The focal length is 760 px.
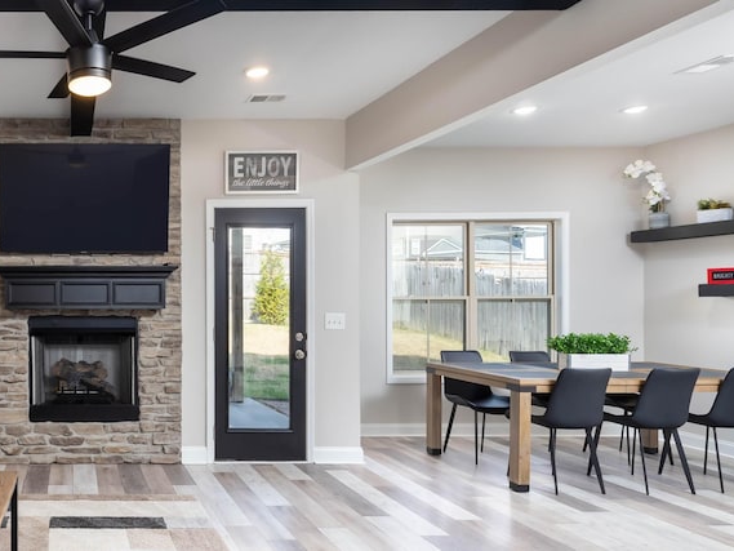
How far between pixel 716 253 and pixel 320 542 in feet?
14.0

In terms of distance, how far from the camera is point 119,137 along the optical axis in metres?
5.93

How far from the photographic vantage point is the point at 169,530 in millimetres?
4158

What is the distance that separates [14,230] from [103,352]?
1140 mm

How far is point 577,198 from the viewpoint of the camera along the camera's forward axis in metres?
7.18

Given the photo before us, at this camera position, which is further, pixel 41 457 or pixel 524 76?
pixel 41 457

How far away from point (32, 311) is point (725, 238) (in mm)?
5539

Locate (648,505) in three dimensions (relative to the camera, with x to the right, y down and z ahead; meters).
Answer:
(1.76, 1.44, 4.73)

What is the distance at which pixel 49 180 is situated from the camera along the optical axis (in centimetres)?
582

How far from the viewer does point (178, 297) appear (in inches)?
234

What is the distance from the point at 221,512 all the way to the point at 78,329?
214 centimetres

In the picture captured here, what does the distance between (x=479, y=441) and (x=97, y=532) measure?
361 cm

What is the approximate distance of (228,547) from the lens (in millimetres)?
3877

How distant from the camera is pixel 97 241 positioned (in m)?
5.85

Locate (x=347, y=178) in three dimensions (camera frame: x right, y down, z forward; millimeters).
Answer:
(-154, -772, 6078)

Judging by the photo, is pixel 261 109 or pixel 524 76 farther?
pixel 261 109

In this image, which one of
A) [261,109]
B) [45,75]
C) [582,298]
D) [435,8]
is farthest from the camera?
[582,298]

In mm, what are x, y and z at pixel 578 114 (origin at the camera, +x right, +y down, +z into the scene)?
(1617, -1232, 5795)

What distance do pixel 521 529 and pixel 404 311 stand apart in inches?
129

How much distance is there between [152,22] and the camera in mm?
2985

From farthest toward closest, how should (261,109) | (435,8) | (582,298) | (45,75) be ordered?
(582,298)
(261,109)
(45,75)
(435,8)

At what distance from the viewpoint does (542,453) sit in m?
6.30

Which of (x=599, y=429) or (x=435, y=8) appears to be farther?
(x=599, y=429)
